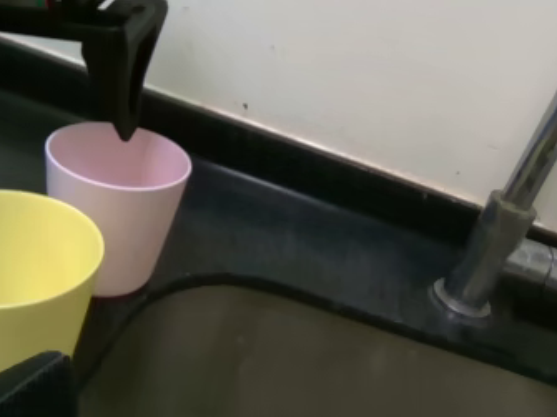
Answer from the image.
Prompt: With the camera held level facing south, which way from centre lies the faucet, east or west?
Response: west

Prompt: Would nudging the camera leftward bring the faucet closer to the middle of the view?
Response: no

